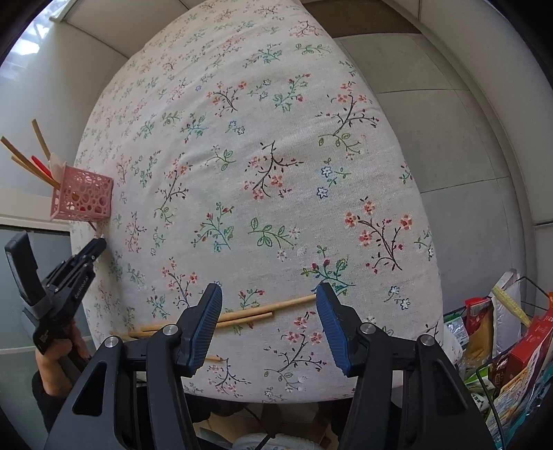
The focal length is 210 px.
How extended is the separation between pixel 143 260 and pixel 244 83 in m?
0.248

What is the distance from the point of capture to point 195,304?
0.668 ft

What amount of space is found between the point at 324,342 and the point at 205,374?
0.143 meters

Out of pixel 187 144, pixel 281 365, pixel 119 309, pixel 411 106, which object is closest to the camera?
pixel 281 365

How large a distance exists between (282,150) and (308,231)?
7.4cm

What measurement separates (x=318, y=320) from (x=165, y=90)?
0.384 metres

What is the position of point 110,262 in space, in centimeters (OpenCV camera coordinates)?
(-25.7, 4.6, 26.8)

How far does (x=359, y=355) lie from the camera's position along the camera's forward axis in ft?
0.211

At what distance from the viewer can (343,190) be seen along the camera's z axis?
0.159 metres

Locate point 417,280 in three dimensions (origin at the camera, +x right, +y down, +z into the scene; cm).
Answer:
(11.6, 3.6, 13.4)

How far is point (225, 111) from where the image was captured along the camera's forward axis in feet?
0.667

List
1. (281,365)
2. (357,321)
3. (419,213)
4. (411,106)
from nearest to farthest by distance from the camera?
(357,321) < (419,213) < (281,365) < (411,106)

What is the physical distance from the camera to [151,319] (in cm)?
22.8

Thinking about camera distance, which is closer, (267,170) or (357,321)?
(357,321)

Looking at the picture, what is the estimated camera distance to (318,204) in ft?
0.544

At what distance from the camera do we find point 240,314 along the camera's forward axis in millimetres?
183

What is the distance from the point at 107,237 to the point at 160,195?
6.03 inches

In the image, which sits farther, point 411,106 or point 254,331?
point 411,106

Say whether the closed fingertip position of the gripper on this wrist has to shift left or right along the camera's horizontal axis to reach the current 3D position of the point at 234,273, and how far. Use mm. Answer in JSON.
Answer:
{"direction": "left", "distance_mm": 34}

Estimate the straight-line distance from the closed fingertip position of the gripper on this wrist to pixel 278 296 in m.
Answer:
0.048

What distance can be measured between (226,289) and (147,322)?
0.144 metres

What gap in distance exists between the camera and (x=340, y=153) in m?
0.160

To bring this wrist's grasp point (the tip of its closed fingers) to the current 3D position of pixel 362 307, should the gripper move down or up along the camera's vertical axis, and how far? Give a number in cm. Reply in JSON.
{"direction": "down", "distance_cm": 2.2}

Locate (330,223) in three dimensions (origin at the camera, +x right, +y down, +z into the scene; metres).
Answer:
(0.048, -0.009, 0.162)

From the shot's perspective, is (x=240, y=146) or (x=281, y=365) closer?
(x=281, y=365)

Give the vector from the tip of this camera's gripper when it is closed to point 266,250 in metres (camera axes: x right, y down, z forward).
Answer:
(-0.004, -0.023, 0.050)

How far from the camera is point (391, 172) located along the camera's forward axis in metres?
0.145
